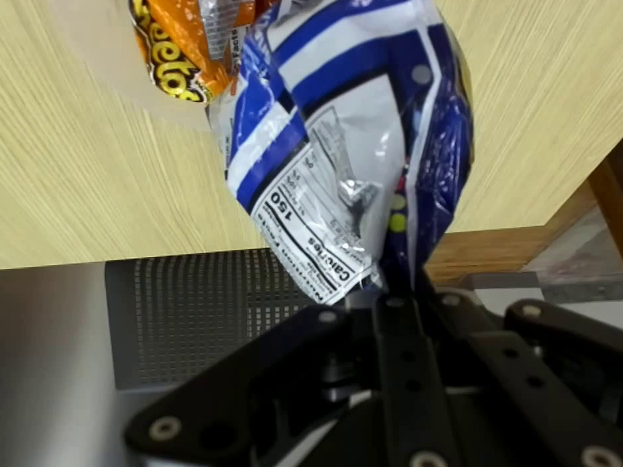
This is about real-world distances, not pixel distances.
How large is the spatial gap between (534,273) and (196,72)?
9.852ft

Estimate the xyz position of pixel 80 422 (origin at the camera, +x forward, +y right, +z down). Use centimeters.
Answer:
(162.8, -77.3, 63.2)

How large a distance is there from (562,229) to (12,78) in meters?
2.473

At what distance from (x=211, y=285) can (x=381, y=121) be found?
79.6 centimetres

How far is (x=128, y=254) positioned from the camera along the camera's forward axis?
0.680 m

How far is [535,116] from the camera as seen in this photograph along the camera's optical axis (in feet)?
1.661

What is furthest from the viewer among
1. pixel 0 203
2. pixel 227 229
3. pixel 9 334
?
pixel 9 334

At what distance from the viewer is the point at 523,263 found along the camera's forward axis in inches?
108.09

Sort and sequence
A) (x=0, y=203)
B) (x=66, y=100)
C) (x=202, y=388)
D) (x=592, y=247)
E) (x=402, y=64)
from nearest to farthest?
1. (x=202, y=388)
2. (x=402, y=64)
3. (x=66, y=100)
4. (x=0, y=203)
5. (x=592, y=247)

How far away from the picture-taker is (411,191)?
0.417 ft

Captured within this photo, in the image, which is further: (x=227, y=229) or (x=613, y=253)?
(x=613, y=253)

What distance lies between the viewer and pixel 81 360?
5.515 feet

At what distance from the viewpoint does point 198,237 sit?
65.9 cm

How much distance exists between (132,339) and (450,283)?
92.90 inches

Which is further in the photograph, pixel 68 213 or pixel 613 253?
pixel 613 253

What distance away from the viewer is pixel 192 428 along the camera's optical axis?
3.39 inches

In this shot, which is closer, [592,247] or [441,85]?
[441,85]

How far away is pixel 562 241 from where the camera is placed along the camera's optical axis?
2510mm

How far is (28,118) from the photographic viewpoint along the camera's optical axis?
43.3cm

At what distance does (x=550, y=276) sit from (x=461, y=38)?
2923mm

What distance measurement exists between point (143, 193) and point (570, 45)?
454 millimetres

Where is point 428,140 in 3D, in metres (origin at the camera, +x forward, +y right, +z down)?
(0.124, 0.030, -0.024)

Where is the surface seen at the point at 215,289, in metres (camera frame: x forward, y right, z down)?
(0.883, -0.174, 0.101)
